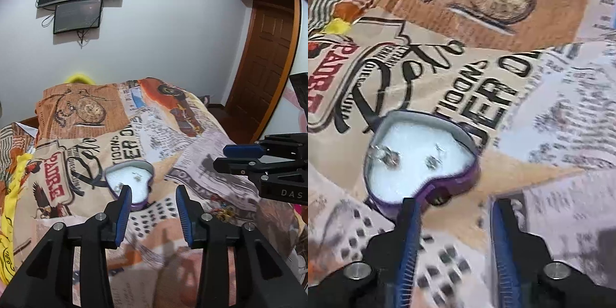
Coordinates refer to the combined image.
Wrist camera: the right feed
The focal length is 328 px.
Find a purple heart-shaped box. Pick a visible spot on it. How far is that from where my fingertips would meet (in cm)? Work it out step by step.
Where the fingertips would meet: pixel (453, 219), depth ≈ 12.9 cm
Purple heart-shaped box: pixel (422, 158), depth ≈ 29.1 cm
Forward = object depth − fingertip depth = 29.1 − 12.9 = 16.2 cm
Right of the fingertips ≈ -2.7 cm
Down from the fingertips ≈ -1.1 cm
Total distance = √(forward² + right² + down²) = √(16.2² + (-2.7)² + (-1.1)²) = 16.5 cm
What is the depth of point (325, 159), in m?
0.32
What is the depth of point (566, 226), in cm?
23.1
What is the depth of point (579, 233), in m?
0.23
